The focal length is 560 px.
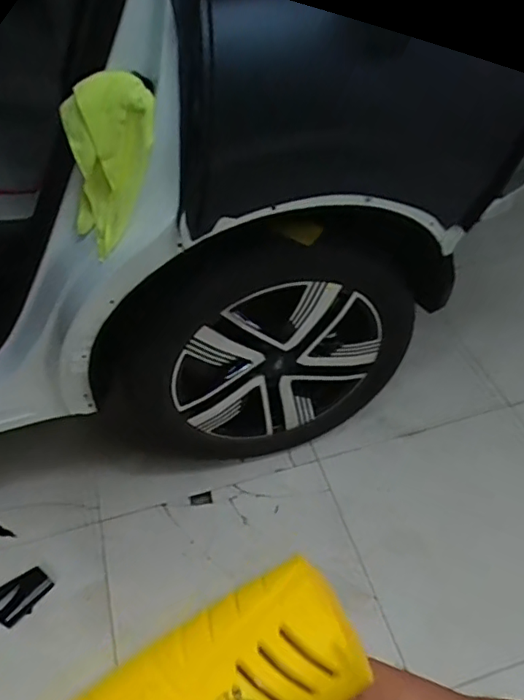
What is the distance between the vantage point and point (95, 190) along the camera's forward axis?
959 mm

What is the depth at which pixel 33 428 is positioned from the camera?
1.36 meters

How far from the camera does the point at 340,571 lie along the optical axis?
134.8 centimetres

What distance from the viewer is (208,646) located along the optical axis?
0.27m

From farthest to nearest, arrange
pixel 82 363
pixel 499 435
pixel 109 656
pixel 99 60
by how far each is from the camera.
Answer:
pixel 499 435
pixel 109 656
pixel 82 363
pixel 99 60

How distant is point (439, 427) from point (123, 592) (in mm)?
912

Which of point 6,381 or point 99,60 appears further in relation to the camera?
point 6,381

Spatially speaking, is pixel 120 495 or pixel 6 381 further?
pixel 120 495

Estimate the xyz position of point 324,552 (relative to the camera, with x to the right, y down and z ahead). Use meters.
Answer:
(0.158, 0.514, 1.423)

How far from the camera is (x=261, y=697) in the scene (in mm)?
258

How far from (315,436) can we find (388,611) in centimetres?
46.6

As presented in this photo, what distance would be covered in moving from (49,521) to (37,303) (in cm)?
66.4

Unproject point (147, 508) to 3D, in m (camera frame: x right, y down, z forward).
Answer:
(-0.303, 0.419, 1.487)

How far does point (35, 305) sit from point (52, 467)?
49.3 cm

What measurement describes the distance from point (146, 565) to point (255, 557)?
0.27 metres

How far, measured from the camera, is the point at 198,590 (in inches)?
52.32

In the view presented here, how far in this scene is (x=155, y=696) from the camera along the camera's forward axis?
0.875ft

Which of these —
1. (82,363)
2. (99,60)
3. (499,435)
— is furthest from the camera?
(499,435)

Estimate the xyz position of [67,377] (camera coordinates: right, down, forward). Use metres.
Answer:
(-0.409, 0.058, 1.180)

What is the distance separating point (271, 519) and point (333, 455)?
0.816 ft

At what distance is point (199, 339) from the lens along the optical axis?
3.921 feet

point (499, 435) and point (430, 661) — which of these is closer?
point (430, 661)

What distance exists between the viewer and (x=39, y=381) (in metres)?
1.21
